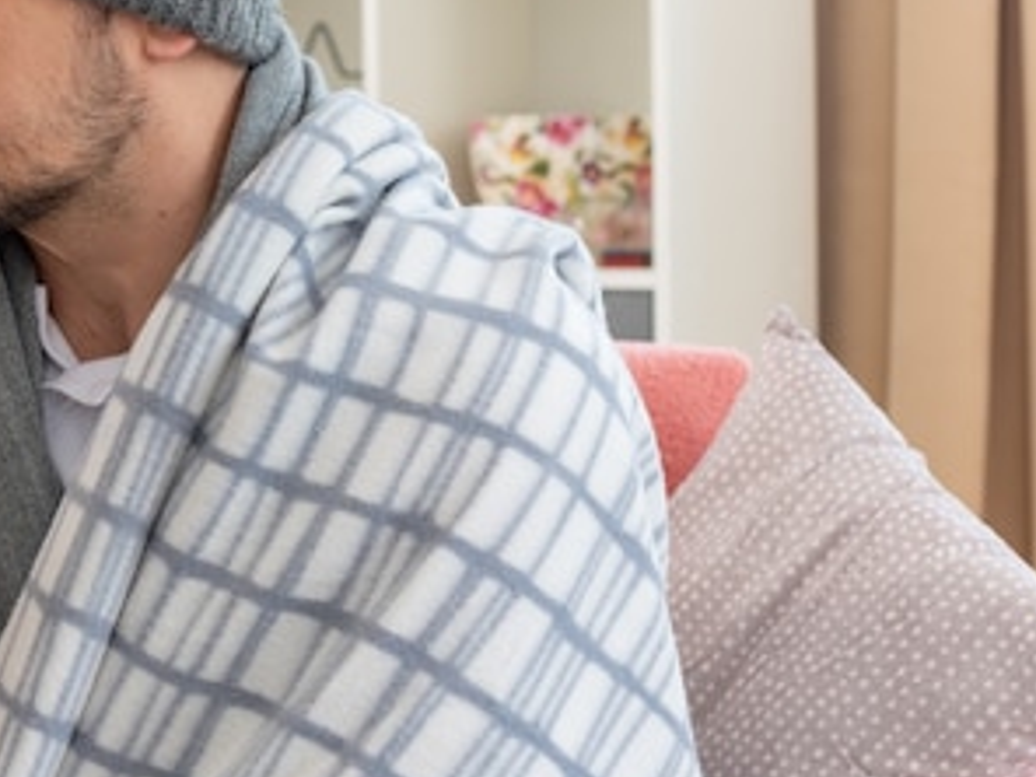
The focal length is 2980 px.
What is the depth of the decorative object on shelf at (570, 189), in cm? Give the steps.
Edge pixels: (472, 188), (652, 188)
True span ≈ 20.8 cm
Apparent span = 652 − 472 = 180 px
Distance = focal length × true span / apparent span = 2980 × 20.8 / 180 = 344.4 cm
